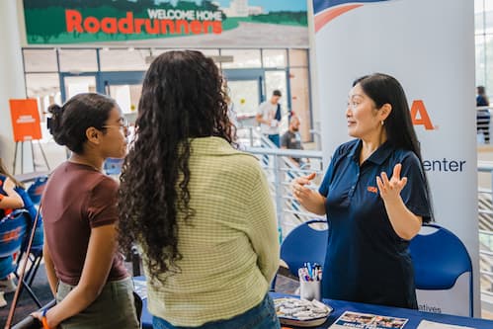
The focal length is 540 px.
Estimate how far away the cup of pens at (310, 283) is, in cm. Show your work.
Endpoints: (310, 262), (309, 300)
Physical size ≈ 13.6 cm
Size in pixels = √((310 − 309)² + (300 − 262)²) = 38 px
Depth = focal length × physical size / size in pixels = 540 × 13.6 / 38 = 193.3 cm
